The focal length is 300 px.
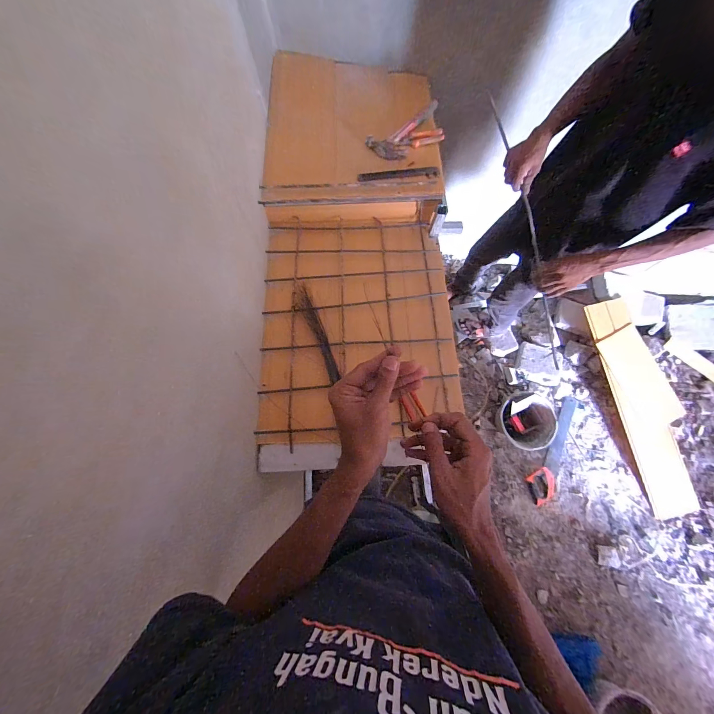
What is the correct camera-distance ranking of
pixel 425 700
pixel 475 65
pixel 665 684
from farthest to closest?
1. pixel 665 684
2. pixel 475 65
3. pixel 425 700

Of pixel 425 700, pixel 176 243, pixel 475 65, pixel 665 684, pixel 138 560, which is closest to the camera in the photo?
pixel 425 700

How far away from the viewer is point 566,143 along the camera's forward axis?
0.771m

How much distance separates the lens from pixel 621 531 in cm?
143.2

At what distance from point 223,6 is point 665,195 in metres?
1.106

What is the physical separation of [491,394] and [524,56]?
1319 millimetres

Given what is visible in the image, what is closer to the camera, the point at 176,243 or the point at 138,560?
the point at 138,560

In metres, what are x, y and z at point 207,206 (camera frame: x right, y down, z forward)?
(-0.280, -0.280, 0.566)

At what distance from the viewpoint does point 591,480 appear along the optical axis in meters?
1.501

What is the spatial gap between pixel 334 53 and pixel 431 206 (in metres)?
0.772

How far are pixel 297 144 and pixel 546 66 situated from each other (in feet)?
2.753

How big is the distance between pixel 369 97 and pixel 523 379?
1421 mm

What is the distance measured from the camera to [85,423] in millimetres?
302

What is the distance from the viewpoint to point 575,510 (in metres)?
1.454

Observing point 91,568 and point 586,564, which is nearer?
point 91,568

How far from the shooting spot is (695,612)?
137.0 cm

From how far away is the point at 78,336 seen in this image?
29.3 cm

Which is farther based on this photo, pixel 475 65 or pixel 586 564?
pixel 586 564

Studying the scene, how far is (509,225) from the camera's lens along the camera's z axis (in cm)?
111.6

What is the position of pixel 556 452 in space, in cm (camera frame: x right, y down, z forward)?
(99.8, 47.8, 151.9)

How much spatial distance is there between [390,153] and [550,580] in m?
1.888

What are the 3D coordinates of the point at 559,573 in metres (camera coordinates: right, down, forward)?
(0.922, 0.986, 1.384)

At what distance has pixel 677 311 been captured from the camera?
1659 millimetres
